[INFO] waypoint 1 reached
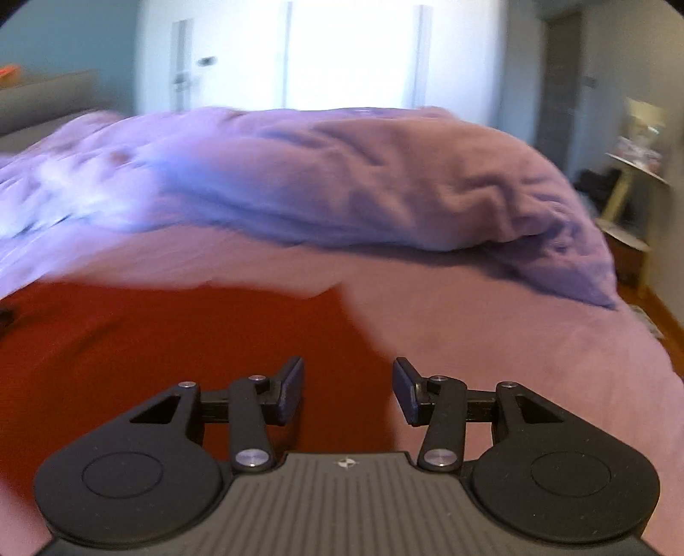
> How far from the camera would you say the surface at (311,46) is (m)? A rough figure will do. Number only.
1.5
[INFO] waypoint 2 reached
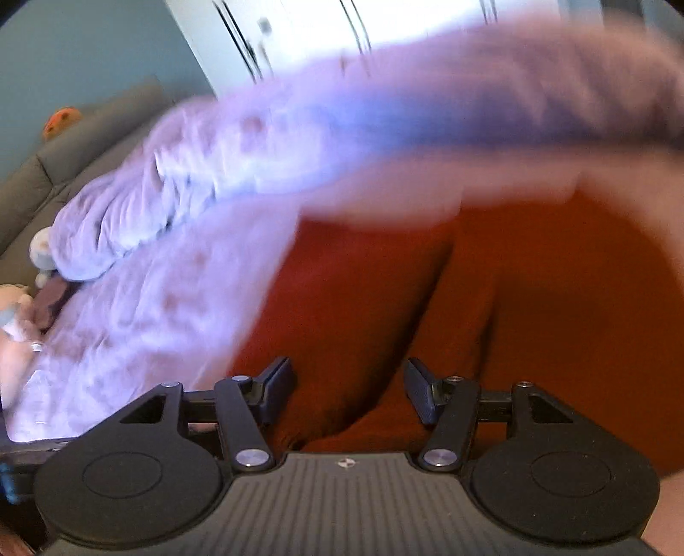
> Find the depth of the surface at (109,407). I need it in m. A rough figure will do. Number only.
0.3
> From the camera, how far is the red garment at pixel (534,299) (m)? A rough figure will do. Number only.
0.2
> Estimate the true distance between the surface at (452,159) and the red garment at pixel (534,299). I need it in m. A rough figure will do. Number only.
0.3
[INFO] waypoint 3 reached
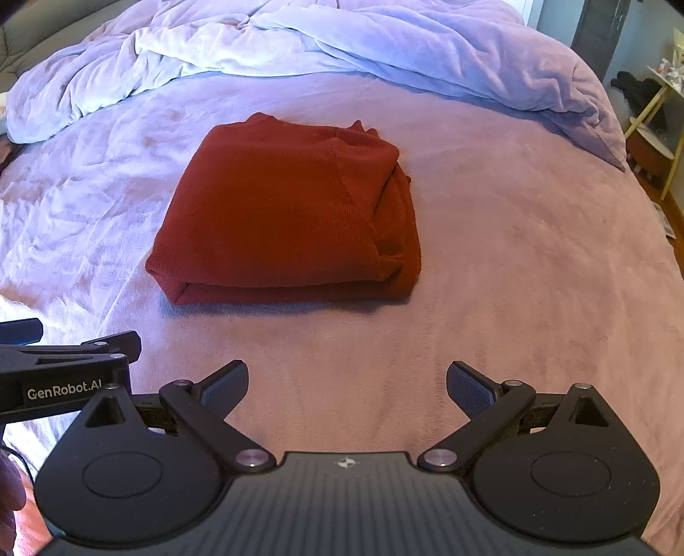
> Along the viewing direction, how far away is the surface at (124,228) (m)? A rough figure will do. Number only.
0.3
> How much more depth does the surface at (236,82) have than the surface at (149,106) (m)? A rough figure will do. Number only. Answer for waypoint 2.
0.6
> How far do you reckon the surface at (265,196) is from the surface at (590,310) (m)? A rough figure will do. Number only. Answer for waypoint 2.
0.5
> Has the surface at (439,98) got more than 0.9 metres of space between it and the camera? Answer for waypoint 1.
Yep.
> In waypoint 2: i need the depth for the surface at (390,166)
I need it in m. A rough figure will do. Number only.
0.4
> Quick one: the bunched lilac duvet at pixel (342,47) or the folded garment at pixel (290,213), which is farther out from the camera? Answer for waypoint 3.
bunched lilac duvet
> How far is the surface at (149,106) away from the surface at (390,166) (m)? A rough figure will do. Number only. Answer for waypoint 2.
1.7
